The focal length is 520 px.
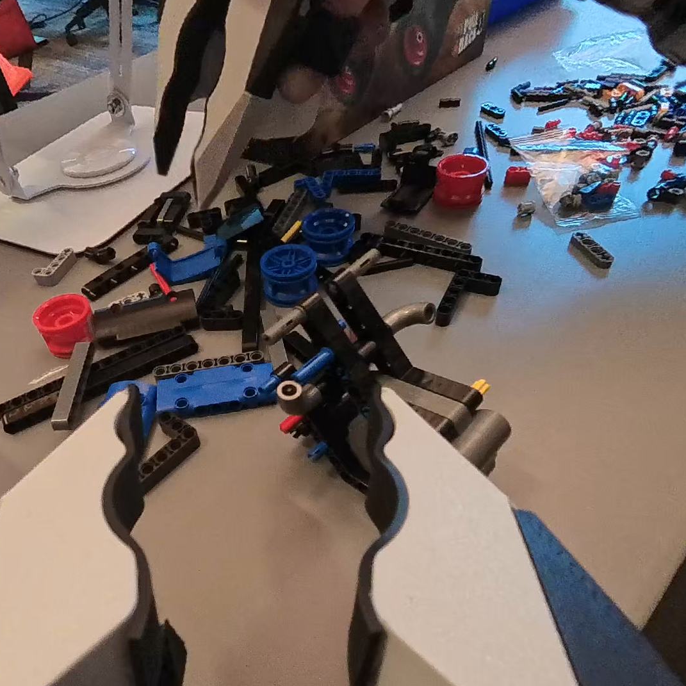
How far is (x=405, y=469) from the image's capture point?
100mm

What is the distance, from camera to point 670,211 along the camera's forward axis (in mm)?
350

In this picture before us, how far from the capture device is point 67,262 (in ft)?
1.066

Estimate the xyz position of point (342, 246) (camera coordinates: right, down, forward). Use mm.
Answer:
(-3, -51, 316)

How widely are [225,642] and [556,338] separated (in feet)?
0.671

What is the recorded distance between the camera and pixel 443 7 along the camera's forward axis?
19.13 inches

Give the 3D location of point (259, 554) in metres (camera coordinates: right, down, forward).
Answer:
(-0.031, 0.079, 0.180)

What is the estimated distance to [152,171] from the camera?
0.419 meters

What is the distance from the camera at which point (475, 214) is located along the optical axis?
35.7 centimetres

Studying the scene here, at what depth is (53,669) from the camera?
0.052 m

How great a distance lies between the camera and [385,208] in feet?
1.205

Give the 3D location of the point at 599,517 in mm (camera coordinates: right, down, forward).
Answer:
(91, 65, 195)

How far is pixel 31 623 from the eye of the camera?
58mm
